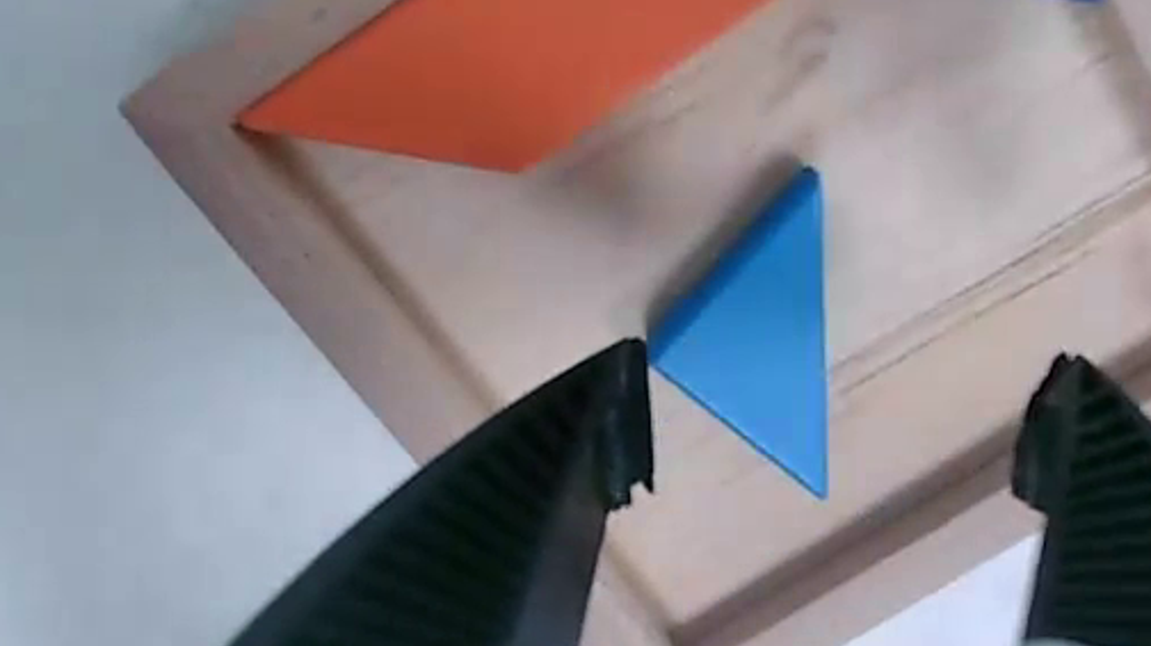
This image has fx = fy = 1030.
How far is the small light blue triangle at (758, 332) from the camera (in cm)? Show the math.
Actual size: about 2.5 cm
Edges: (649, 332), (825, 332)
Size in the image = 825 - 649 = 176 px
Distance = focal length * actual size / size in the image = 1030 * 2.5 / 176 = 14.6 cm
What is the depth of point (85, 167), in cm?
14.0
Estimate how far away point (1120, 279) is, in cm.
15.8
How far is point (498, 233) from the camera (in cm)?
14.7
